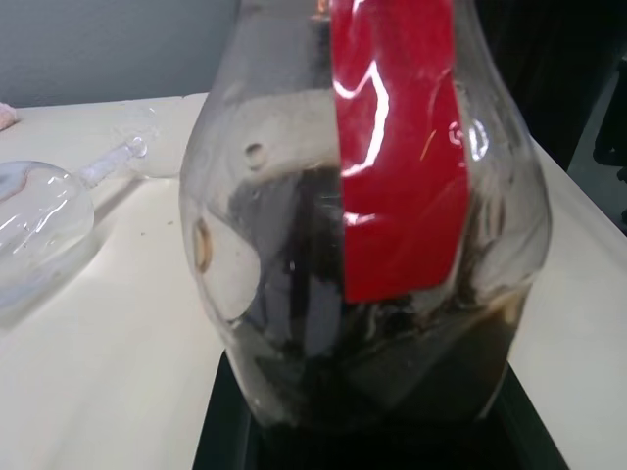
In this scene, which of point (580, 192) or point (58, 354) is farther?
point (580, 192)

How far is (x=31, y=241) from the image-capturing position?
0.216 metres

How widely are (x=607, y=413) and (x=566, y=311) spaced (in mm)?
53

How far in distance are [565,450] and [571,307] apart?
76 mm

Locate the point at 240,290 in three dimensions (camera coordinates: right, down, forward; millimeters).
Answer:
(-18, 14, 98)

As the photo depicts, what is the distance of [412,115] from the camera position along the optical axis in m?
0.084

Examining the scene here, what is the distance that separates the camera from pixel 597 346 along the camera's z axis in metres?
0.172

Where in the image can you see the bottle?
(373, 224)

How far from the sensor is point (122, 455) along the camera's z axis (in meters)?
0.149

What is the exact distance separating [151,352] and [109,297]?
56mm

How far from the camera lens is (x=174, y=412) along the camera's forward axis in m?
0.162

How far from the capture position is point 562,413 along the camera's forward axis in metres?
0.149

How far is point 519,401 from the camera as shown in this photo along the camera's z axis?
74 millimetres

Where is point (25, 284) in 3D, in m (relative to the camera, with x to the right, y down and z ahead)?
(-0.163, 0.027, 0.217)

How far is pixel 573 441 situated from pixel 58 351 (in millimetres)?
232

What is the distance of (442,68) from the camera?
7.3 cm

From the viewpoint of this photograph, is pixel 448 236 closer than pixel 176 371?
Yes

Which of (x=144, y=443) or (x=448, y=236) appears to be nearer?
(x=448, y=236)
